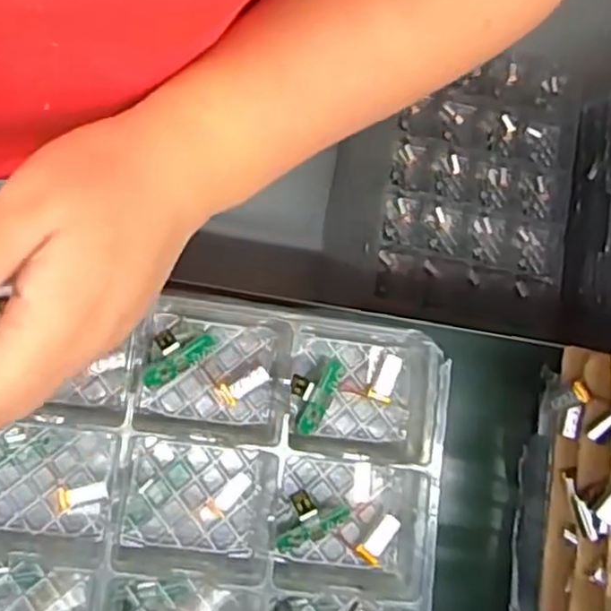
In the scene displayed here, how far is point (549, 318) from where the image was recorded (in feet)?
3.691

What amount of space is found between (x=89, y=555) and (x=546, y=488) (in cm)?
32.8

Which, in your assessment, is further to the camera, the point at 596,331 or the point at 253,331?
the point at 596,331

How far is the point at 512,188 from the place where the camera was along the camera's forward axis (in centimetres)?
113.9

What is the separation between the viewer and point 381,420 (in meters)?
0.448

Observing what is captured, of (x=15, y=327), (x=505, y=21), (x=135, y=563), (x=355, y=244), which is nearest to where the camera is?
(x=15, y=327)

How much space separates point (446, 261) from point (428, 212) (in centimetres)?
8.2

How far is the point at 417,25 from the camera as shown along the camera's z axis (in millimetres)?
268

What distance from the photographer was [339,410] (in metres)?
0.441

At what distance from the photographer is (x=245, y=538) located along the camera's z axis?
0.426m

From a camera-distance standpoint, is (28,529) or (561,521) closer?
(28,529)

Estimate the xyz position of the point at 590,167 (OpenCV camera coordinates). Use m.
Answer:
(0.477, -0.239, 1.176)

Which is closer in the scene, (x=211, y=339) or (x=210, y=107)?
(x=210, y=107)

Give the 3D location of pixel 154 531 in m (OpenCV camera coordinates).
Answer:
(-0.093, 0.136, 0.420)

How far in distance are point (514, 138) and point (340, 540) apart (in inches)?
35.24

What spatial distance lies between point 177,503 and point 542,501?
275mm

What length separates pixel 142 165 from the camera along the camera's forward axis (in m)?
0.219

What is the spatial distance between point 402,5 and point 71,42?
136 millimetres

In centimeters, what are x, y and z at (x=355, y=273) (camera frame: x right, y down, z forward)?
(7.4, -5.3, 106.4)

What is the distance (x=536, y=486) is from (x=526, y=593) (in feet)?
0.243

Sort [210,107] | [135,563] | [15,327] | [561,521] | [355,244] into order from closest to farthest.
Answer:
[15,327]
[210,107]
[135,563]
[561,521]
[355,244]

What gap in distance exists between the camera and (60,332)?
0.657ft

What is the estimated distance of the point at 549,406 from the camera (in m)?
0.527
